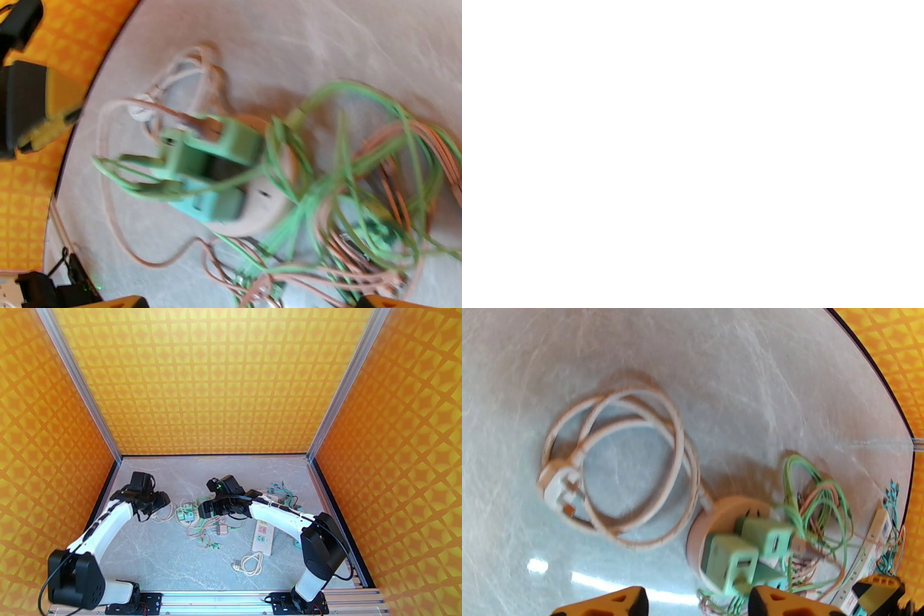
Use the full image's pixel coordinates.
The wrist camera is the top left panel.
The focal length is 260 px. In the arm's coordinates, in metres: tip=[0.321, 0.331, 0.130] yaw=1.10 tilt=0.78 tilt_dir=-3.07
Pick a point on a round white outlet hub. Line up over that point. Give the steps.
Round white outlet hub: at (268, 203)
Where the gripper would land: (319, 260)
Gap right in the picture ~ -0.033 m
Gap up in the picture ~ 0.046 m
Picture right, in the arm's axes = (cos(yaw), sin(yaw)) = (cos(1.10), sin(1.10)) = (0.454, 0.891)
Picture up, in the arm's axes = (-sin(yaw), cos(yaw)) = (-0.891, 0.454)
Move = gap right * picture right + gap up * picture up = -0.033 * (0.454, 0.891) + 0.046 * (-0.891, 0.454) = (-0.056, -0.009) m
Goal = tip + move = (0.321, 0.331) + (-0.056, -0.009) = (0.265, 0.322) m
Length of the move = sqrt((-0.056)**2 + (-0.009)**2) = 0.057 m
Lined up already (within 0.02 m)? 0.057 >= 0.02, so no
